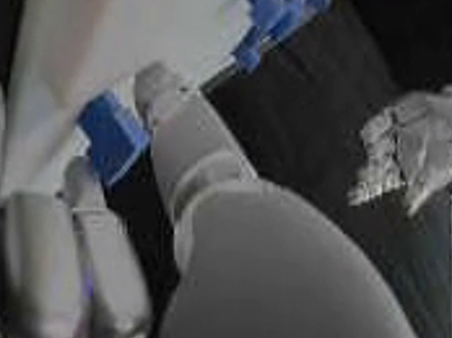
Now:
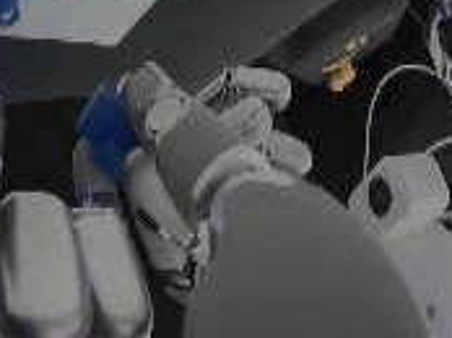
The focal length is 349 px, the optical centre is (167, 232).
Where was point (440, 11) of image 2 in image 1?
out of view
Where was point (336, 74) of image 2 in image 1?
out of view
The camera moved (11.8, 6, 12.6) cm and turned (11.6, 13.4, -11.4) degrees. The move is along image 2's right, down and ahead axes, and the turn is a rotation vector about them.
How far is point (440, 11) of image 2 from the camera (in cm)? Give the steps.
In image 1: out of view, so can't triangulate
Depth ≈ 87.8 cm
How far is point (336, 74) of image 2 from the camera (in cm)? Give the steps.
In image 1: out of view, so can't triangulate
Depth ≈ 195.9 cm
